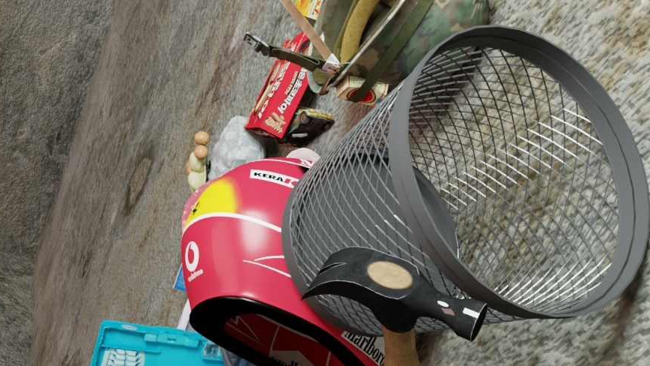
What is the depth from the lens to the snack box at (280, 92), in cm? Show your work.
Edge pixels: (303, 33), (256, 133)
Real span across the view ~ 16.8 cm
Apparent span = sqrt((303 - 256)**2 + (133 - 33)**2) = 110 px
Focal length ~ 690 px
Distance from the camera = focal length * real span / apparent span = 690 * 16.8 / 110 = 105.4 cm
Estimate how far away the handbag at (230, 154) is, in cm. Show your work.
Edge pixels: (187, 181), (263, 145)
Real span across the view ~ 14.3 cm
Apparent span = sqrt((263 - 187)**2 + (181 - 145)**2) = 84 px
Distance from the camera = focal length * real span / apparent span = 690 * 14.3 / 84 = 117.5 cm
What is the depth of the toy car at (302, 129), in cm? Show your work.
Edge pixels: (277, 142), (334, 119)
Real span across the view ~ 8.9 cm
Apparent span = sqrt((334 - 277)**2 + (142 - 119)**2) = 61 px
Distance from the camera = focal length * real span / apparent span = 690 * 8.9 / 61 = 100.7 cm
